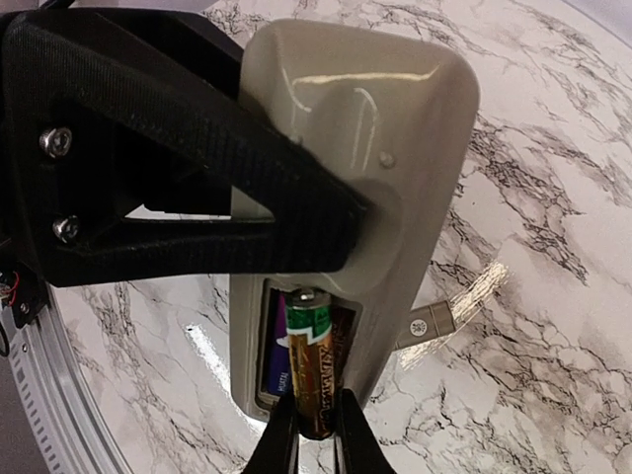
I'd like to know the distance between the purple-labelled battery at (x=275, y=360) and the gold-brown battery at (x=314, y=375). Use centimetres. 1.7 cm.
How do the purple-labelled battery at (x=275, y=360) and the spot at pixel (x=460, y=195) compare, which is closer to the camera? The purple-labelled battery at (x=275, y=360).
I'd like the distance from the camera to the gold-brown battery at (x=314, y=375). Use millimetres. 81 mm.
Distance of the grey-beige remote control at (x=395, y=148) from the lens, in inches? 2.3 in.
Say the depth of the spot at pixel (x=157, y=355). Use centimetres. 24.8 cm.
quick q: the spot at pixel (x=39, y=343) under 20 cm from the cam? Nope.
